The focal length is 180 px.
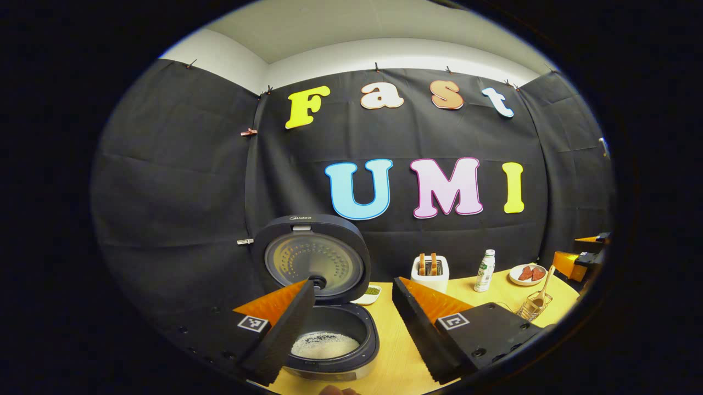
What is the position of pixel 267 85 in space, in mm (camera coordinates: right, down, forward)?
(-667, -1036, 985)

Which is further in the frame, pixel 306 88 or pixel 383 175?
pixel 306 88

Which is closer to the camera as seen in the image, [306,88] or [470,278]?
[470,278]

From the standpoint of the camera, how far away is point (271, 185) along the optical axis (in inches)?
36.07

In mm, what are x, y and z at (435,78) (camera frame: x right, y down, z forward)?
(511, -840, 726)

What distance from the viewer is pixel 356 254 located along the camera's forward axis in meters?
0.320

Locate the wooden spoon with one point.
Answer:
(542,288)

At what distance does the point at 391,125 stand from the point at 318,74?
2.403 ft

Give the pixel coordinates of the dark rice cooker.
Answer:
[329,351]

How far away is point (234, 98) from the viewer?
75.6 cm

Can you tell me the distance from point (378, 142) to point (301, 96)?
0.640 meters

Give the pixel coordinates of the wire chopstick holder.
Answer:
[530,310]

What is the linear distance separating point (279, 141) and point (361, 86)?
0.625m

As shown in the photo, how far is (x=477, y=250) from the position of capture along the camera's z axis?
2.173ft

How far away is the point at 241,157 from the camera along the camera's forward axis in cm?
87.7

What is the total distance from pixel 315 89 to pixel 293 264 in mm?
1119

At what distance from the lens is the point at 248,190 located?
90.4 cm

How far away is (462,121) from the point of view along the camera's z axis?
2.293 feet

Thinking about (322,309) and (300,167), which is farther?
(300,167)

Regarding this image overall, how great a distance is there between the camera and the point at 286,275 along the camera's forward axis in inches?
13.60
